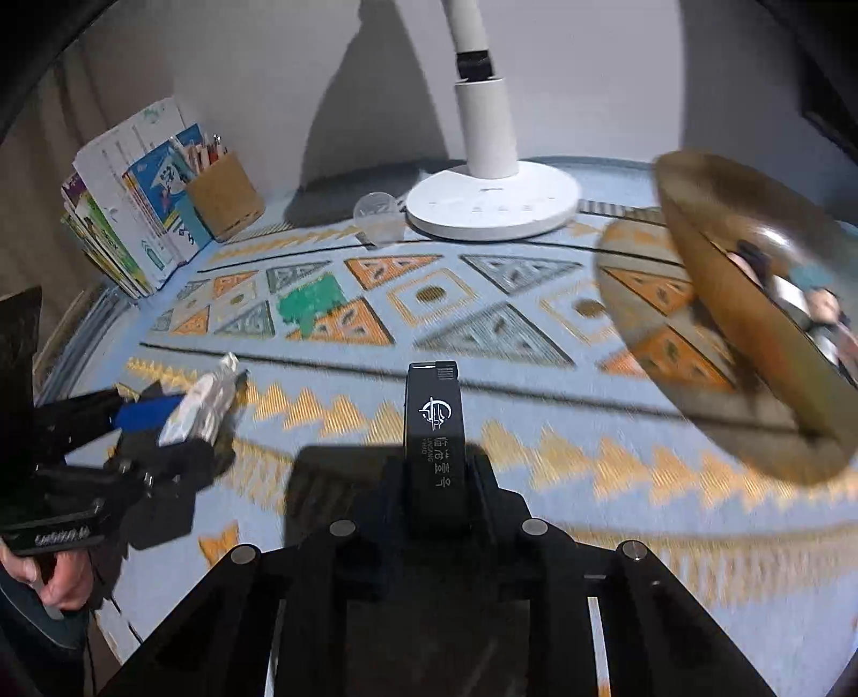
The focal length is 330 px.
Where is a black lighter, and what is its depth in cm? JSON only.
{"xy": [433, 428], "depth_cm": 13.2}
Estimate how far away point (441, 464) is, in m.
0.12
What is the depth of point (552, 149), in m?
0.28
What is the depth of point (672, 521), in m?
0.10
